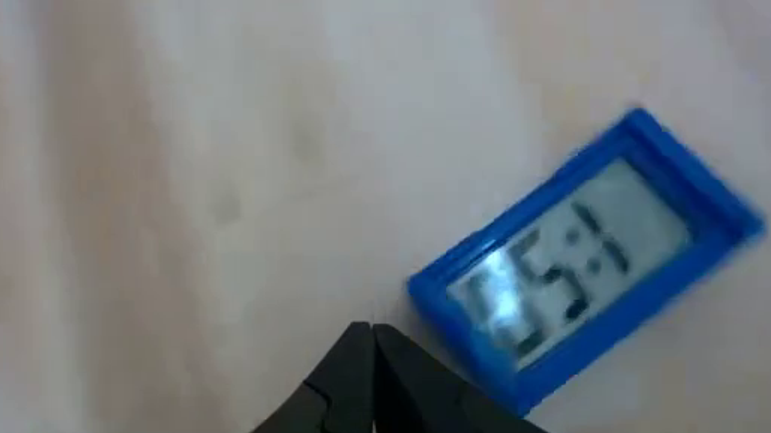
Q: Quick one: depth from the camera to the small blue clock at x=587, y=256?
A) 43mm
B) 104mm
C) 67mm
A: B
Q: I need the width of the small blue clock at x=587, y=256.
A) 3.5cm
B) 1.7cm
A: A
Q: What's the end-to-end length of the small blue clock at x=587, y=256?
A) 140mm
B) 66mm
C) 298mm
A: B
